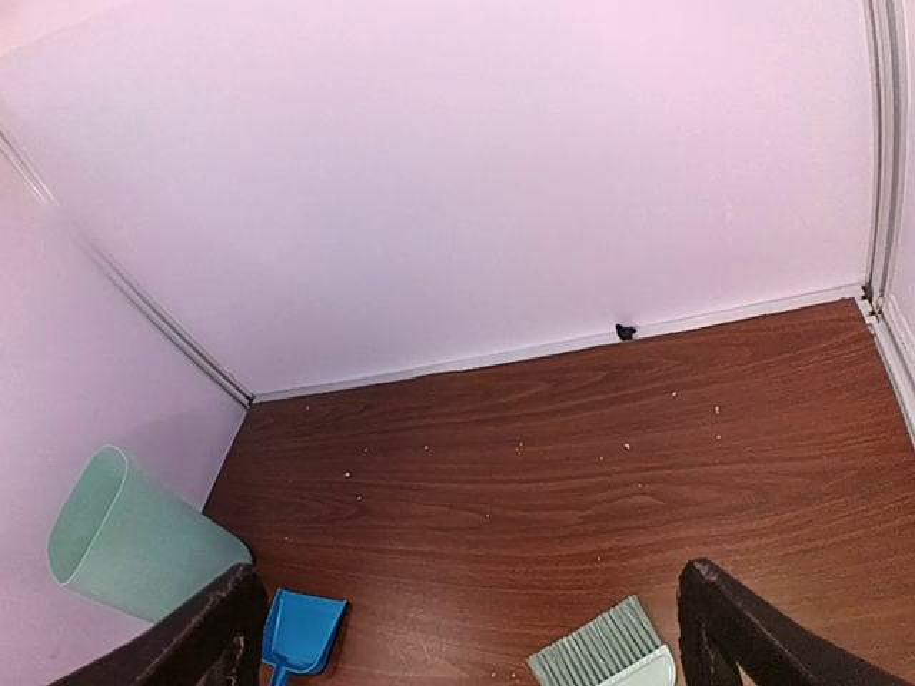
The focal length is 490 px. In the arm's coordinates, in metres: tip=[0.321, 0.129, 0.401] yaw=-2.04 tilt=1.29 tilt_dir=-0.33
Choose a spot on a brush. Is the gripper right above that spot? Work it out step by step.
Brush: at (618, 649)
Spot straight below the gripper: below the picture
Offset right in the picture ≈ -0.041 m
Offset up in the picture ≈ 0.056 m
Picture right, in the arm's axes = (cos(yaw), sin(yaw)) = (cos(-2.04), sin(-2.04)) = (-0.452, -0.892)
Picture up, in the arm's axes = (-sin(yaw), cos(yaw)) = (0.892, -0.452)
Move = offset right × picture right + offset up × picture up = -0.041 × (-0.452, -0.892) + 0.056 × (0.892, -0.452) = (0.068, 0.011) m
Target = tip + move = (0.321, 0.129) + (0.068, 0.011) = (0.389, 0.140) m
Distance to move = √(0.068² + 0.011²) = 0.069 m
Lined up (within 0.02 m)? 0.069 ≥ 0.02, so no
